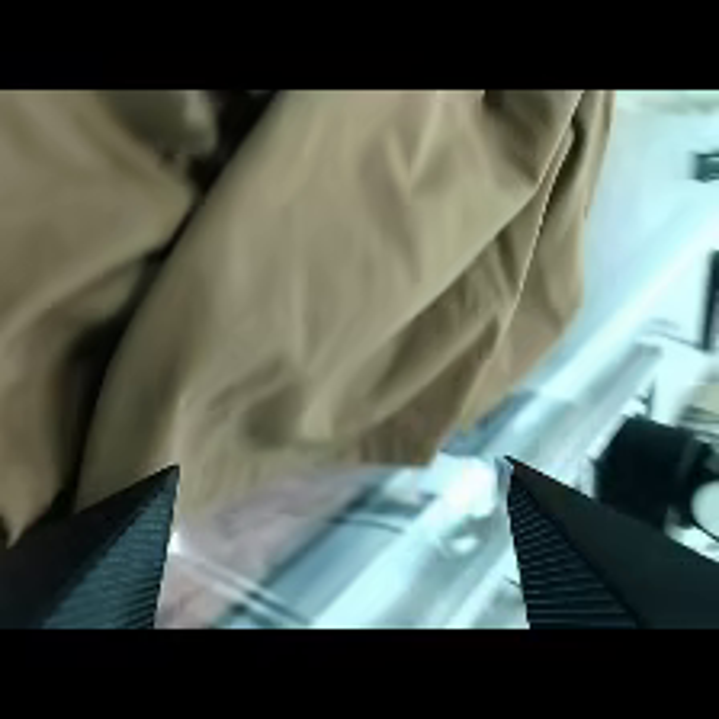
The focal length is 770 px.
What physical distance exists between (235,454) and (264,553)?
2.68 inches

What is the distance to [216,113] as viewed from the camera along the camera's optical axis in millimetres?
271

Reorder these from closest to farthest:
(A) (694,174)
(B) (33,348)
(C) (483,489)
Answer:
(B) (33,348), (C) (483,489), (A) (694,174)

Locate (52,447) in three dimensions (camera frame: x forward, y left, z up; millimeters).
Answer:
(252, 92, -25)

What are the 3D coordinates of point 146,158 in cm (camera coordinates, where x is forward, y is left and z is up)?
(25.3, 6.2, 7.0)

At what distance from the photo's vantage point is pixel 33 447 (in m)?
0.246

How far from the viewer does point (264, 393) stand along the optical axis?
0.324m

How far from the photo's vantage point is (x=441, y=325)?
0.429 metres

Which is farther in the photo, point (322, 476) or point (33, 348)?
point (322, 476)

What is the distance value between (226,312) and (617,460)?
1.711ft

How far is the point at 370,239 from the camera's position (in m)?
0.353

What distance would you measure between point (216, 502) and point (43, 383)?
4.34 inches

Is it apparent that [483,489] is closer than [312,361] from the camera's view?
No

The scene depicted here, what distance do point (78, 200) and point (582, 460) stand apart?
547 millimetres

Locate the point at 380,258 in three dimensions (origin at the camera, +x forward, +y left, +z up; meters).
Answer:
(0.361, -0.021, 0.053)

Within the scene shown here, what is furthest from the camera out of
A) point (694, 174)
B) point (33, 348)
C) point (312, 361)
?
point (694, 174)

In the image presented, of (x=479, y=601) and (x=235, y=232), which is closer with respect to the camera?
(x=235, y=232)

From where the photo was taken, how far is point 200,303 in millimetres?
280

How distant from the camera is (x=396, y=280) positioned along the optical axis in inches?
14.69

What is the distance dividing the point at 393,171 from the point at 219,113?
0.109m

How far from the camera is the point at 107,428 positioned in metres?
0.263

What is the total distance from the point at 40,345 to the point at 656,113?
64.1 centimetres

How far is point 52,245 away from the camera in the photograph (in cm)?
23.2
